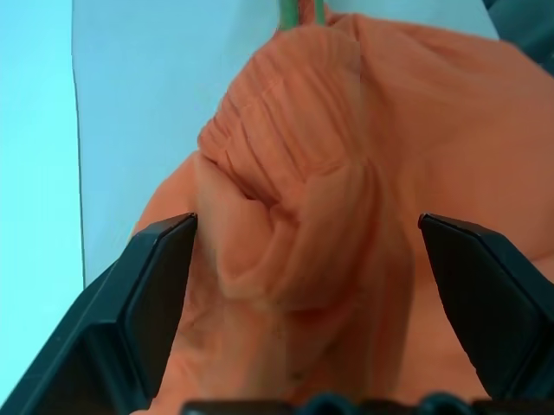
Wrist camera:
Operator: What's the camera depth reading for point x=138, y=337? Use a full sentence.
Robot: Point x=138, y=337 is at a depth of 65 mm.
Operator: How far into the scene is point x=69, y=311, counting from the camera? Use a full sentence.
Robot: Point x=69, y=311 lies at roughly 64 mm from the camera.
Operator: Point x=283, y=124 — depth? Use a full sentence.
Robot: Point x=283, y=124 appears at a camera distance of 88 mm.
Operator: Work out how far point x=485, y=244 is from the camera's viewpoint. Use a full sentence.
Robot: As far as I can tell, point x=485, y=244 is 77 mm from the camera.
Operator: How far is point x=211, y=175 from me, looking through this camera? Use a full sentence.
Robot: The distance from the camera to point x=211, y=175 comes out to 96 mm.
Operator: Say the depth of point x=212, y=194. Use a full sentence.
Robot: Relative to the camera, point x=212, y=194 sits at a depth of 93 mm.
